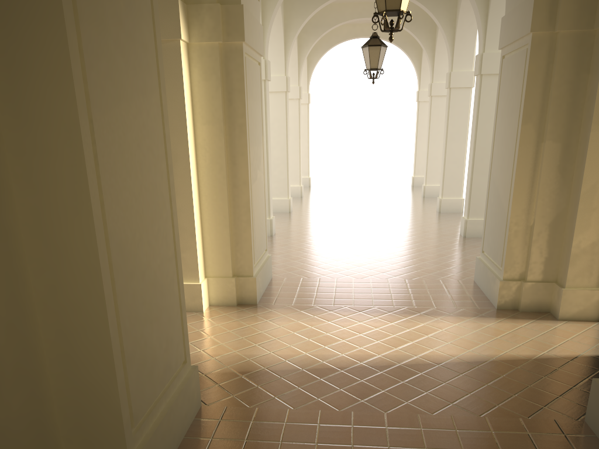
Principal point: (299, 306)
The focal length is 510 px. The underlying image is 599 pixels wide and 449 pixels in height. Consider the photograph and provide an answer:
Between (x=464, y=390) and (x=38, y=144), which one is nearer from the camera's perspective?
(x=38, y=144)

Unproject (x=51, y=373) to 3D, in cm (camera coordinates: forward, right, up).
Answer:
(326, -158, -43)

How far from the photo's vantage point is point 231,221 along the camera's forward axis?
7.41 m

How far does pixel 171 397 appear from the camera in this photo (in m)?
4.22

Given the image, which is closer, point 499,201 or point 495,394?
point 495,394

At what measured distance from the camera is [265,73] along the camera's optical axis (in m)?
11.5

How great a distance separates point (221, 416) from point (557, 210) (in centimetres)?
518

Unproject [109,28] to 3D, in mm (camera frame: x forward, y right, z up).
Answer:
(3043, -1127, 1648)

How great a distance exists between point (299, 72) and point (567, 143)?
551 inches

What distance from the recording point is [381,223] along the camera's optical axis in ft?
46.8

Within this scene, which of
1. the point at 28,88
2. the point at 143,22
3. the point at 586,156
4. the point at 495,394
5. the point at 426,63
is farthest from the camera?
the point at 426,63

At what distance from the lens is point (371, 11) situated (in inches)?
695

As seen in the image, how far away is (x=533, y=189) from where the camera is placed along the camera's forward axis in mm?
6856

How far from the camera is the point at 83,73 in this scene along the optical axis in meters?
2.79

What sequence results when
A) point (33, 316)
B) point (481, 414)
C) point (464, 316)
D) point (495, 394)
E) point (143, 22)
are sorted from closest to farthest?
point (33, 316)
point (143, 22)
point (481, 414)
point (495, 394)
point (464, 316)

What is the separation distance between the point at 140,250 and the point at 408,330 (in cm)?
407

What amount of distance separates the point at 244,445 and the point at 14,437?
183 cm

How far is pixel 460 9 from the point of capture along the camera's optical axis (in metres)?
13.7

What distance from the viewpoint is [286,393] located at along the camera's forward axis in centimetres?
511

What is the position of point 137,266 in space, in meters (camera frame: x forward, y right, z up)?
(3.50, -1.11, 0.27)

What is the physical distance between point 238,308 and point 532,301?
4.20 m

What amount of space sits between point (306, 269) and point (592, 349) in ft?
16.5

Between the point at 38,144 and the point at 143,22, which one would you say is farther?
the point at 143,22
